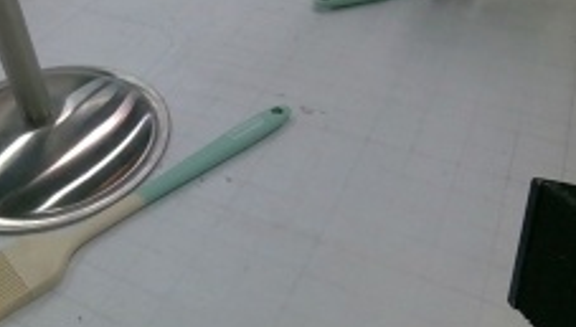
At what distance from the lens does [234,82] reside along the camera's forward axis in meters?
0.354

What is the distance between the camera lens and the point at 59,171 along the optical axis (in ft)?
0.908

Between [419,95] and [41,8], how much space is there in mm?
301

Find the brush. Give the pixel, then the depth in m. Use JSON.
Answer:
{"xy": [163, 181], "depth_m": 0.279}

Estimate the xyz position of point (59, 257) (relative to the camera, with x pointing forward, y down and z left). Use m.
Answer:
(0.240, 0.043, 0.105)

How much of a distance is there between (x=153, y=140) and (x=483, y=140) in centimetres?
18.1

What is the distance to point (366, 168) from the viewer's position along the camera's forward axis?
0.301m

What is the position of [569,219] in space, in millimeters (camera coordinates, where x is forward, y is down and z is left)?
(91, 8, -42)

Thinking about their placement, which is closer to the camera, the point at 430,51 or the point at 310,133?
the point at 310,133

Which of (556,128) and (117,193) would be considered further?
(556,128)

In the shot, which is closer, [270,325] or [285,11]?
[270,325]

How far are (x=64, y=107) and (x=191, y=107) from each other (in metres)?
0.077

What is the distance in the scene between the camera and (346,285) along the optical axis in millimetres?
245

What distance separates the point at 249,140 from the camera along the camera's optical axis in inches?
12.10

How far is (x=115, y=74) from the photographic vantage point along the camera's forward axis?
353mm

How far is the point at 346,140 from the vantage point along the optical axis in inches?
12.45

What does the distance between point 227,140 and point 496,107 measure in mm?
159

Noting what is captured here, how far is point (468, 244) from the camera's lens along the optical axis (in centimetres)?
26.6
